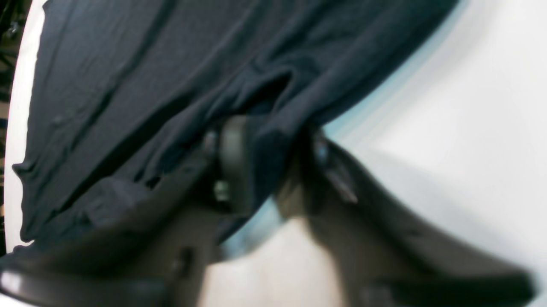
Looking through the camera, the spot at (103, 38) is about 27 centimetres away.
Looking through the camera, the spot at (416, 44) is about 10 centimetres away.
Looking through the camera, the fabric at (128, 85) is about 22 centimetres away.
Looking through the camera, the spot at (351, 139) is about 11 centimetres away.
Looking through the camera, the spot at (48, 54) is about 40 centimetres away.
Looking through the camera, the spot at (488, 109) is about 9 centimetres away.
